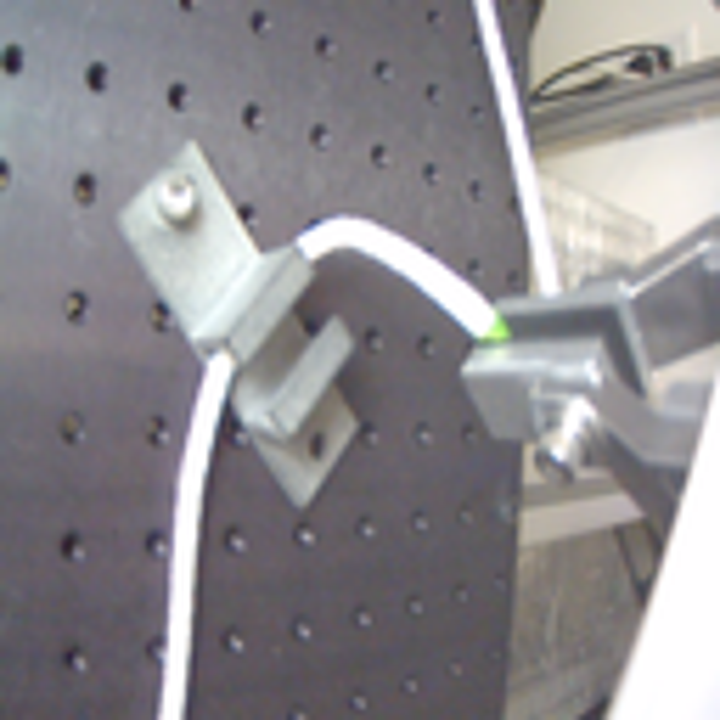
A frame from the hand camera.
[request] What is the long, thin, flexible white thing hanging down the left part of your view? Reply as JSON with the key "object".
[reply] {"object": "cable"}
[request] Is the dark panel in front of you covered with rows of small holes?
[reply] Yes, it is.
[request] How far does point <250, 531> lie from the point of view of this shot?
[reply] 6.9 inches or so.
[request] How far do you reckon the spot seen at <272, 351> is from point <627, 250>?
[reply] Estimated: 18.6 inches.
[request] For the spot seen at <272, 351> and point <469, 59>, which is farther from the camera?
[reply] point <469, 59>
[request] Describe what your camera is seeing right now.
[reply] A white cable runs through a grey metal bracket on a dark perforated board, with a grey gripper holding the cable near a small green mark on the right.
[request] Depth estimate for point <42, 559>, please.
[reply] The camera is 5.5 inches from point <42, 559>.
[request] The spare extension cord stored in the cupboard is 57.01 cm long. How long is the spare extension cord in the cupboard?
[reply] The spare extension cord is 57.01 cm long.
